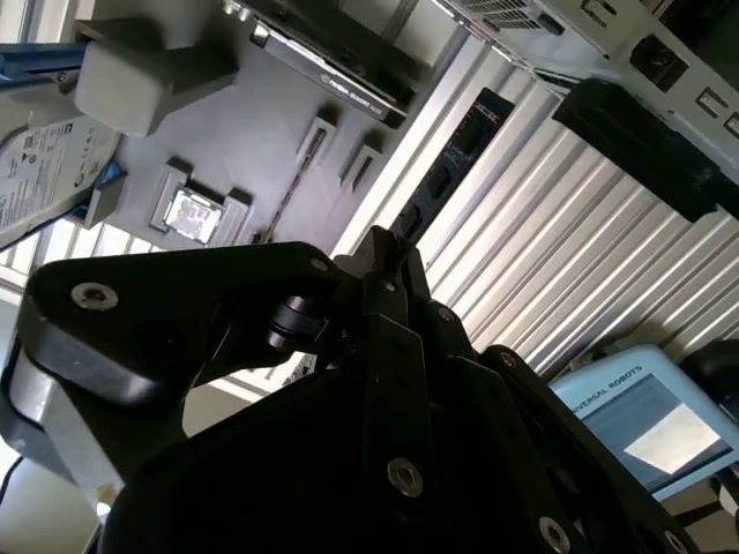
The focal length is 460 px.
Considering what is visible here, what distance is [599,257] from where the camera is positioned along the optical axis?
14.70 inches

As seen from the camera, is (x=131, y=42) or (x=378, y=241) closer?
(x=378, y=241)

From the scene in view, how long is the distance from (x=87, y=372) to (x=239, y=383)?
0.394 m

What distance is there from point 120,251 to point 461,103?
288mm

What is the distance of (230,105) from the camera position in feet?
1.009

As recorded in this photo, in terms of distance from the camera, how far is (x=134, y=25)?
0.284 metres

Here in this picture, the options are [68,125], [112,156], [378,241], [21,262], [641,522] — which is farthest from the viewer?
[21,262]

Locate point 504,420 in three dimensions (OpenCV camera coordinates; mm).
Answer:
(25, 27, 84)

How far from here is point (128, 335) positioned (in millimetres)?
68

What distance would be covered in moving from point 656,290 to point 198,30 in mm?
405

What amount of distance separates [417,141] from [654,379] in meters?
0.289

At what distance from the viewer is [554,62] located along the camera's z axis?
0.211 meters

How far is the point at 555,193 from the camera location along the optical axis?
1.134ft

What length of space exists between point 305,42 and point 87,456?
216mm

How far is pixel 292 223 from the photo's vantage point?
13.80 inches

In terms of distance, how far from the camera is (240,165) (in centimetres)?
32.8

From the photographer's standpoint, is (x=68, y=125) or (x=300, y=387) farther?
(x=68, y=125)

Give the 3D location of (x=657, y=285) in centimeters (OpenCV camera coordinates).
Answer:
(24.7, 0.8, 38.6)

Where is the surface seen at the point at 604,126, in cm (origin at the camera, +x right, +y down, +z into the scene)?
(9.7, -6.1, 18.6)

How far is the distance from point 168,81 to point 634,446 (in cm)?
49.0

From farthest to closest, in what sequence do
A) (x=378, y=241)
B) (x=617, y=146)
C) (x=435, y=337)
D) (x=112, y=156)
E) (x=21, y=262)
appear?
1. (x=21, y=262)
2. (x=112, y=156)
3. (x=617, y=146)
4. (x=378, y=241)
5. (x=435, y=337)

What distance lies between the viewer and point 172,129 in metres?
0.315

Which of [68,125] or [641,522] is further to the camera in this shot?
[68,125]
